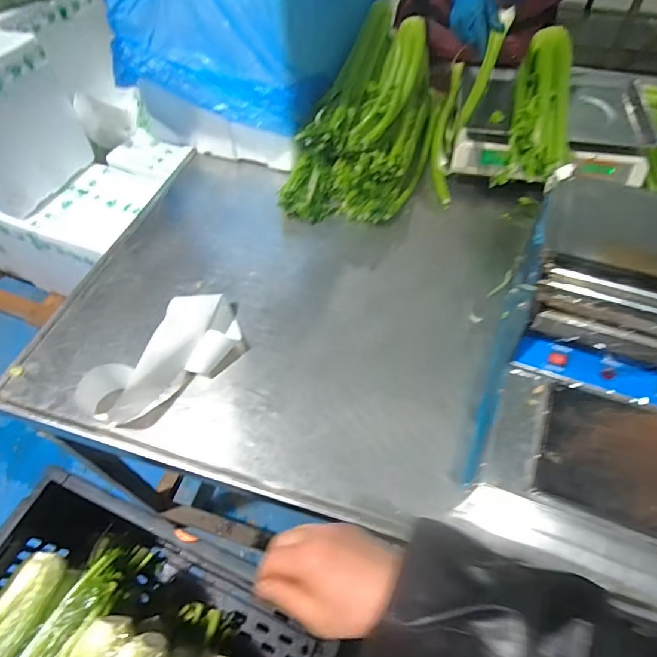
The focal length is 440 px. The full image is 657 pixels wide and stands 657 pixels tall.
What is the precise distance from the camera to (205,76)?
74.4cm

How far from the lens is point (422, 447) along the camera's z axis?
22.40 inches

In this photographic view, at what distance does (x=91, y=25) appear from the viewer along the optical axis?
1.405 meters

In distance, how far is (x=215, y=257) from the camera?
0.778 metres

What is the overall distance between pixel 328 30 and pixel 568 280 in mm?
608

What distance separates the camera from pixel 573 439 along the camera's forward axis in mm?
463

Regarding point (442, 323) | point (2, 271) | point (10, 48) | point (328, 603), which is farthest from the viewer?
point (2, 271)

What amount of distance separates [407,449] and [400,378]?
10.4cm

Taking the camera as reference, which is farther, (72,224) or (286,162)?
(72,224)

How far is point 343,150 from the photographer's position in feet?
2.609

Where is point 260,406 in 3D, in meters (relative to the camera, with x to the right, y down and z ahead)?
(-0.092, 0.106, 0.605)

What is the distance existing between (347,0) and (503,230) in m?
0.503

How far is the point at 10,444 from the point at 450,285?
56.48 inches

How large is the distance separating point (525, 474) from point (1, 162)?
4.771 feet

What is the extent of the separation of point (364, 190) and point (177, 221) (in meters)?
0.344

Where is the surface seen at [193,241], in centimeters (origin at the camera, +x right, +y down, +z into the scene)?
(-24.0, -15.4, 79.0)

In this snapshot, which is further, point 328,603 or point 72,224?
point 72,224

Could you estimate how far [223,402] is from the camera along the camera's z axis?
1.999 ft

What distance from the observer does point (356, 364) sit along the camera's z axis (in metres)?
0.644

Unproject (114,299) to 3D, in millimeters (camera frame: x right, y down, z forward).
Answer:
(-346, -47, 722)

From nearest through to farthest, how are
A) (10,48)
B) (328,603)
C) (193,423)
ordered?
1. (328,603)
2. (193,423)
3. (10,48)

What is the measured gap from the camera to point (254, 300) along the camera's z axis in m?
0.714

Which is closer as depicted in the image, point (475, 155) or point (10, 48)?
point (475, 155)
